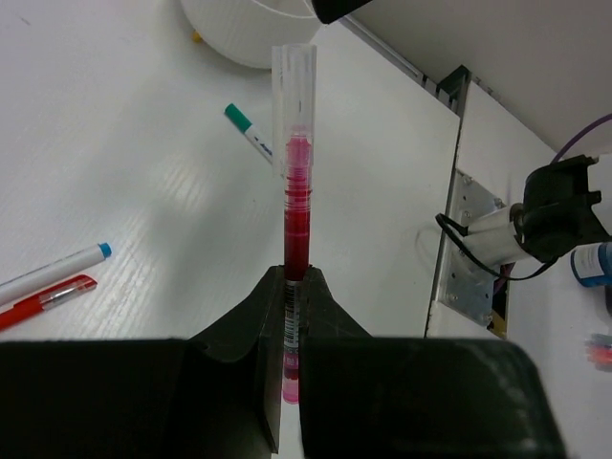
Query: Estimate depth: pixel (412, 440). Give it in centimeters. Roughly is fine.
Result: 3 cm.
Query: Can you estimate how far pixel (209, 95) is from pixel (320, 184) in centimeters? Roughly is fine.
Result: 15 cm.
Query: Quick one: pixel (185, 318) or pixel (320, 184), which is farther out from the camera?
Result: Pixel (320, 184).
